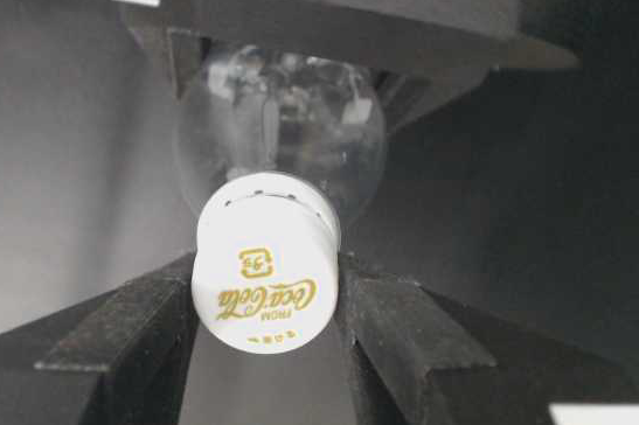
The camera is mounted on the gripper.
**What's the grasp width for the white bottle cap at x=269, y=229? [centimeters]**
3 centimeters

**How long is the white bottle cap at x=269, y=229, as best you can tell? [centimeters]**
4 centimeters

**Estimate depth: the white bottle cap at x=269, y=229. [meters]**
0.14 meters

